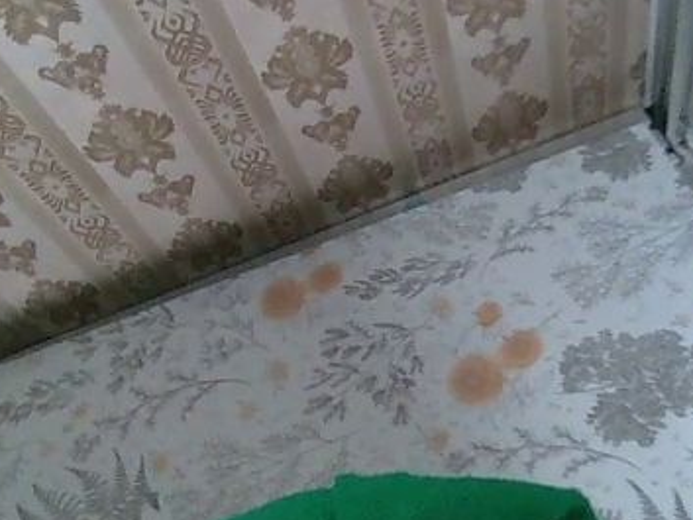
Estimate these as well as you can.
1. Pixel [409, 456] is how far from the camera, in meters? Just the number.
0.547
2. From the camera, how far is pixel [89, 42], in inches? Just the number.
19.6
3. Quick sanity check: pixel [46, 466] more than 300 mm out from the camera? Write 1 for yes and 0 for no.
1
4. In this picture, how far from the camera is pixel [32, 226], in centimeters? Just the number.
60.6
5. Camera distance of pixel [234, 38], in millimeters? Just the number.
524
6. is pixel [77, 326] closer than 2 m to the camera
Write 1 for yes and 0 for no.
1
